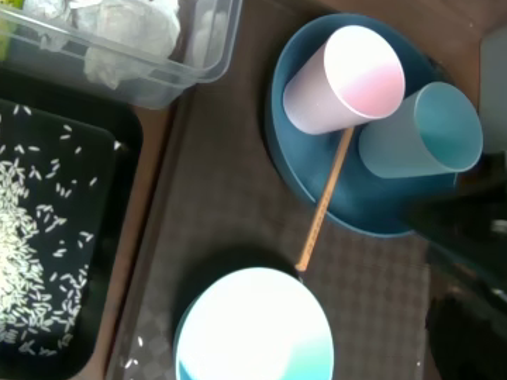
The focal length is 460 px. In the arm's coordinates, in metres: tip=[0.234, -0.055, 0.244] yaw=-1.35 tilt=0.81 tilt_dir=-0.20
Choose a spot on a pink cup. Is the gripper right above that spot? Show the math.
Pink cup: pixel (344, 90)
Spot straight below the gripper: (65, 290)
Gap right in the picture ~ 0.183 m
Gap up in the picture ~ 0.150 m
Picture right, in the arm's axes = (cos(yaw), sin(yaw)) = (cos(-1.35), sin(-1.35)) = (0.219, -0.976)
Picture up, in the arm's axes = (-sin(yaw), cos(yaw)) = (0.976, 0.219)
Move = gap right * picture right + gap up * picture up = 0.183 * (0.219, -0.976) + 0.150 * (0.976, 0.219) = (0.186, -0.146) m
Goal = tip + move = (0.234, -0.055) + (0.186, -0.146) = (0.420, -0.201) m
Distance to move = sqrt(0.186**2 + (-0.146)**2) = 0.236 m
Lined up (within 0.02 m)? 0.236 >= 0.02, so no
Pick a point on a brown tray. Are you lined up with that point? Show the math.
Brown tray: pixel (228, 210)
Spot straight below the gripper: (65, 290)
Gap right in the picture ~ 0.124 m
Gap up in the picture ~ 0.064 m
Picture right, in the arm's axes = (cos(yaw), sin(yaw)) = (cos(-1.35), sin(-1.35)) = (0.219, -0.976)
Picture up, in the arm's axes = (-sin(yaw), cos(yaw)) = (0.976, 0.219)
Move = gap right * picture right + gap up * picture up = 0.124 * (0.219, -0.976) + 0.064 * (0.976, 0.219) = (0.090, -0.107) m
Goal = tip + move = (0.234, -0.055) + (0.090, -0.107) = (0.324, -0.162) m
Distance to move = sqrt(0.090**2 + (-0.107)**2) = 0.140 m
Lined up (within 0.02 m)? 0.140 >= 0.02, so no
